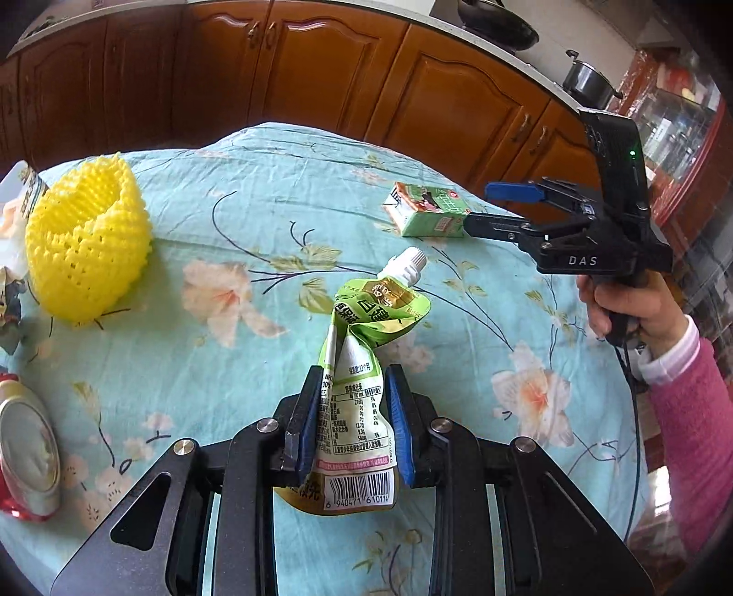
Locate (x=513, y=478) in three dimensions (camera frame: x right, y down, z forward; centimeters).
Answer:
(4.3, 4.7, 5.6)

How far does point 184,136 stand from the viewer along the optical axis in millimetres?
962

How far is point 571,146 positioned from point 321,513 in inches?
40.50

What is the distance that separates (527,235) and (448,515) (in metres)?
0.18

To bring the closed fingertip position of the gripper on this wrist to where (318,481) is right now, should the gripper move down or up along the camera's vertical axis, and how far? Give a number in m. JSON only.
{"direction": "down", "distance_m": 0.029}

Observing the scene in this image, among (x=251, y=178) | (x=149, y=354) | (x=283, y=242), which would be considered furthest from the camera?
(x=251, y=178)

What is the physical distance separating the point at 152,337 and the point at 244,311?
61mm

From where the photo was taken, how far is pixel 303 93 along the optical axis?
755 millimetres

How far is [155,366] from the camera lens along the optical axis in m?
0.13

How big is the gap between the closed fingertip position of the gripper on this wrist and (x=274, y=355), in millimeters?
50

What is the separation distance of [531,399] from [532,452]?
165 millimetres

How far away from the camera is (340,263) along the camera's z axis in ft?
0.69

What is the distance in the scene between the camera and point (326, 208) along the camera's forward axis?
24.9cm

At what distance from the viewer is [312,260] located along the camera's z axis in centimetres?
20.5

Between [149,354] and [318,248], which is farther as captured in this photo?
[318,248]

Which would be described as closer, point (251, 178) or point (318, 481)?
point (318, 481)

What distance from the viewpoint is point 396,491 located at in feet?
0.28

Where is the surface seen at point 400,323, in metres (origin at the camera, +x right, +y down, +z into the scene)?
(0.022, 0.010, 0.132)

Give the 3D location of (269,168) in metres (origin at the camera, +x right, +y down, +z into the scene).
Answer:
(-0.089, -0.141, 0.267)

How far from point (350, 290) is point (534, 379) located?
0.19 metres

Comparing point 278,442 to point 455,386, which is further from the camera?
point 455,386

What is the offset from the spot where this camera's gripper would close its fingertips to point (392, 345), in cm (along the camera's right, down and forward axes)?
(2.6, -0.6, 5.3)

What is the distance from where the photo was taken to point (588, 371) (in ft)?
0.76

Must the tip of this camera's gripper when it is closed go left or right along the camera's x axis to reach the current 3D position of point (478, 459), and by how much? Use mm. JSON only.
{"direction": "right", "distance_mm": 34}

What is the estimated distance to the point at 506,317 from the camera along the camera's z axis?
0.24 m

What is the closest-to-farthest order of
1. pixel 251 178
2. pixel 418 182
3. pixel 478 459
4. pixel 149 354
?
pixel 478 459, pixel 149 354, pixel 251 178, pixel 418 182

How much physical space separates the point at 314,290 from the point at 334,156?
1.162 feet
